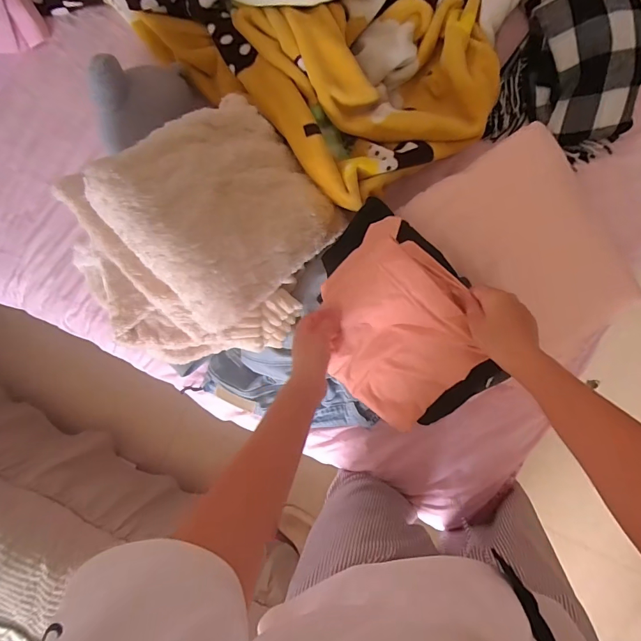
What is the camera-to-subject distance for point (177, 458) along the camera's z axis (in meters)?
1.402

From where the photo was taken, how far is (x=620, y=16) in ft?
2.020

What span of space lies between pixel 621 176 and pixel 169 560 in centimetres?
89.8

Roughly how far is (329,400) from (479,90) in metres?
0.589

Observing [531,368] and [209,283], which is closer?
[531,368]

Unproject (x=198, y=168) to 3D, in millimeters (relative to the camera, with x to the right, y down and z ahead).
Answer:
(-166, -206, 547)

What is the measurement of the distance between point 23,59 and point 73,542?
104.3 cm

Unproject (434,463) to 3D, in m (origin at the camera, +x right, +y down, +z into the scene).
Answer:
(0.217, 0.272, 0.766)

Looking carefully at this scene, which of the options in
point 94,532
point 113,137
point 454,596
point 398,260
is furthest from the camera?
point 94,532

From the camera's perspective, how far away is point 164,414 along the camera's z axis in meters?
1.510

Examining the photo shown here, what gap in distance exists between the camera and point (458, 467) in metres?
0.762

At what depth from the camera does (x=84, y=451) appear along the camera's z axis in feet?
4.127

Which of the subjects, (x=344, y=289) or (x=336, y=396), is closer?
(x=344, y=289)

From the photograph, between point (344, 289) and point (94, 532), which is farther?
point (94, 532)

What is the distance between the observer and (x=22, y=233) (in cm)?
77.9

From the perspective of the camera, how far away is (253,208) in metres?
0.596

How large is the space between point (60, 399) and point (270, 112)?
1252 millimetres

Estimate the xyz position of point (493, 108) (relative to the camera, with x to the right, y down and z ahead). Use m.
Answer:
(0.298, -0.366, 0.694)

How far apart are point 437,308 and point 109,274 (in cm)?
47.6

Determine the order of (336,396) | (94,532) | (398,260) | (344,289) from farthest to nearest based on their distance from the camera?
1. (94,532)
2. (336,396)
3. (344,289)
4. (398,260)

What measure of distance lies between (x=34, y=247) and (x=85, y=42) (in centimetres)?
39.7

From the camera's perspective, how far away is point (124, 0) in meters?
0.676

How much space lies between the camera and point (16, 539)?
935 millimetres
